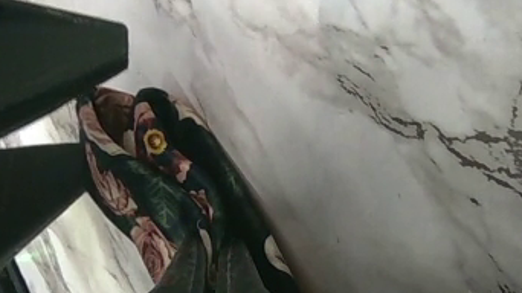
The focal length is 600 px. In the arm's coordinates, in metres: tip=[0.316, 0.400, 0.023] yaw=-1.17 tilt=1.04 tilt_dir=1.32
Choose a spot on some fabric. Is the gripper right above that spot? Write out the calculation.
Fabric: at (170, 183)
Spot straight below the gripper: (245, 241)
Error right in the picture ~ -0.008 m
Error up in the picture ~ 0.017 m
Picture right, in the arm's axes = (cos(yaw), sin(yaw)) = (cos(-1.17), sin(-1.17)) = (0.390, -0.921)
Picture up, in the arm's axes = (-sin(yaw), cos(yaw)) = (0.921, 0.390)
Move = error right * picture right + error up * picture up = -0.008 * (0.390, -0.921) + 0.017 * (0.921, 0.390) = (0.013, 0.014) m
Target = tip + move = (0.316, 0.400) + (0.013, 0.014) = (0.329, 0.414) m
Distance to move = sqrt(0.013**2 + 0.014**2) = 0.019 m
Lined up (within 0.02 m)? 0.019 < 0.02, so yes
